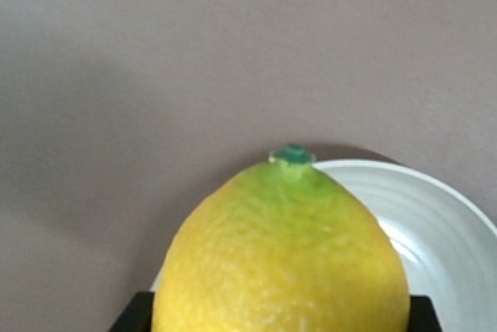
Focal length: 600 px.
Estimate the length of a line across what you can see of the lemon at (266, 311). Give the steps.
Real size ≈ 5.8 cm
Edge pixels: (153, 311), (406, 311)
Apparent size = 406 - 153 = 253 px
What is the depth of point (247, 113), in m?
0.30
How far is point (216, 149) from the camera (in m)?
0.29
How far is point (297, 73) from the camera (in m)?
0.30
